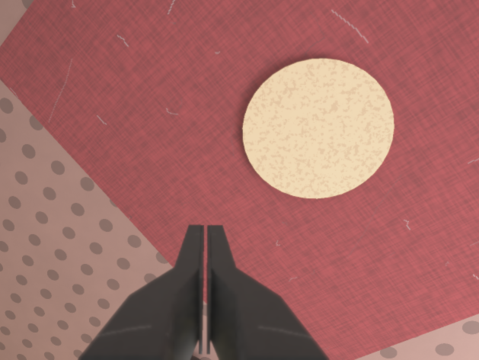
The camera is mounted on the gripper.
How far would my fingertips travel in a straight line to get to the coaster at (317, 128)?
~12.1cm
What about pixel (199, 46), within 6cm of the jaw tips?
No
